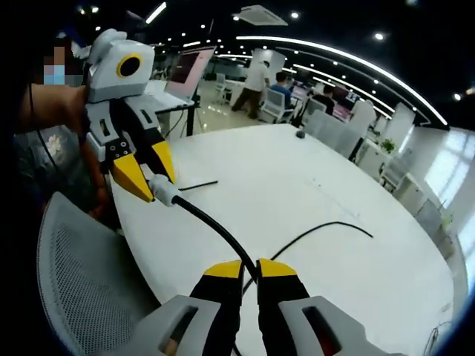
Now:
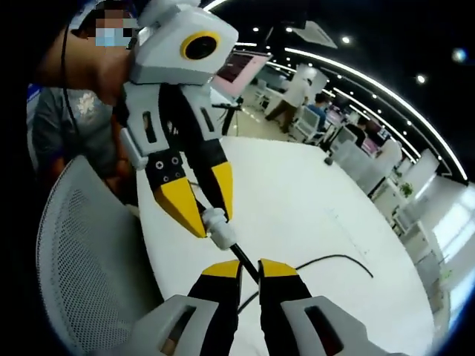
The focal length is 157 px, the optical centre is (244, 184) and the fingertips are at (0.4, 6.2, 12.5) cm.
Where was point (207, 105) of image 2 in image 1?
[145, 107]
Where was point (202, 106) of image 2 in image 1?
[142, 108]
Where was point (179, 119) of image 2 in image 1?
[126, 121]
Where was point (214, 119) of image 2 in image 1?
[152, 115]
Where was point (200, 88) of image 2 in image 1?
[139, 97]
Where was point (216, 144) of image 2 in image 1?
[154, 130]
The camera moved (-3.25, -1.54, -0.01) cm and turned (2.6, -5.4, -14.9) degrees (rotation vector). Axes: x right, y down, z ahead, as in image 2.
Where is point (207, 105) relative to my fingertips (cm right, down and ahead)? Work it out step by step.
In image 1: (145, 107)
Lens distortion: too large to triangulate
Depth ≈ 13.6 cm
Right of the camera ≈ -3.6 cm
Down from the camera ≈ -7.6 cm
Offset = (right, down, depth) − fingertips = (-3.6, -7.6, 13.6) − (0.4, 6.2, 12.5) = (-4.0, -13.8, 1.1) cm
Between the fingers? no
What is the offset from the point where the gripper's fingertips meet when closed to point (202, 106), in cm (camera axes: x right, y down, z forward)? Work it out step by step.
In image 1: (142, 108)
Lens distortion: too large to triangulate
Depth ≈ 13.2 cm
Right of the camera ≈ -3.9 cm
Down from the camera ≈ -7.4 cm
Offset = (right, down, depth) − fingertips = (-3.9, -7.4, 13.2) − (0.4, 6.2, 12.5) = (-4.3, -13.6, 0.7) cm
Between the fingers? no
